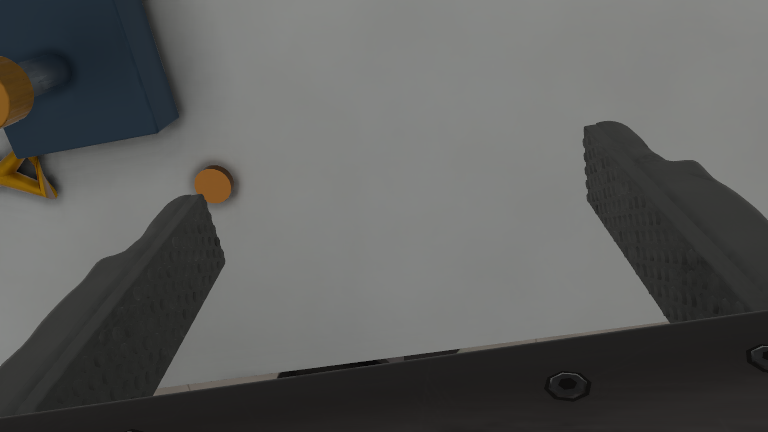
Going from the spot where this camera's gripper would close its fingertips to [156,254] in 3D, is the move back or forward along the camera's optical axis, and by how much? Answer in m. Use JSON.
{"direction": "back", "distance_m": 0.034}

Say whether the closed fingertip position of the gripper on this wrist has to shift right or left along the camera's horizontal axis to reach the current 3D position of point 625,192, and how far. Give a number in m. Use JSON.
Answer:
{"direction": "right", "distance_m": 0.052}

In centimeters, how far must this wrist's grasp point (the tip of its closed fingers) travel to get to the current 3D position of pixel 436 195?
26.4

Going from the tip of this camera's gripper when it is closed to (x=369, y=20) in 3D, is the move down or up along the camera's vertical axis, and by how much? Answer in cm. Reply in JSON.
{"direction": "up", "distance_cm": 12.0}

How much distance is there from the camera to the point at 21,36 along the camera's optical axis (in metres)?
0.378

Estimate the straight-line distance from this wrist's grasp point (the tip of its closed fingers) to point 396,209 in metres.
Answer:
0.267

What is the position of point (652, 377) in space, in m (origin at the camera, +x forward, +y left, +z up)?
(0.065, -0.028, -0.017)

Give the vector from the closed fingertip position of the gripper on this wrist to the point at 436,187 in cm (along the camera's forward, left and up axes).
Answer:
(25.9, -3.4, 1.5)

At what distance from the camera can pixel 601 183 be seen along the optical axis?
164 millimetres

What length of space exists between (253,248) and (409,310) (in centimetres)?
12.8

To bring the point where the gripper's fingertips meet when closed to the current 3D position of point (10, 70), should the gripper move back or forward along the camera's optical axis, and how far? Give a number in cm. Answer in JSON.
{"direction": "forward", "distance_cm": 13.6}

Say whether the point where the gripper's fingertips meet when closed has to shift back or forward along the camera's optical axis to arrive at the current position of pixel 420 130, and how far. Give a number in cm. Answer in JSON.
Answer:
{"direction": "forward", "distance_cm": 24.3}

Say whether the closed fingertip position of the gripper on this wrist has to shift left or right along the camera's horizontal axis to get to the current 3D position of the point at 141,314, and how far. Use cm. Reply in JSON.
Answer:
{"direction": "left", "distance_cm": 5.7}

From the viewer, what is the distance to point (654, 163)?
0.139 metres

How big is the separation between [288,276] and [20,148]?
0.199 metres

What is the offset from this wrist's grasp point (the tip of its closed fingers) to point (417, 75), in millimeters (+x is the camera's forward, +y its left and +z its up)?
(228, -19, 87)

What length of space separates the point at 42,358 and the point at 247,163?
339 mm

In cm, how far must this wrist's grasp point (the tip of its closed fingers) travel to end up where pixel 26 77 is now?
24.8

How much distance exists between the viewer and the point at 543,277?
0.468 metres

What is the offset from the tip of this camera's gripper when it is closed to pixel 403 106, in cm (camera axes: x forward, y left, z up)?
(23.7, -1.0, 6.8)
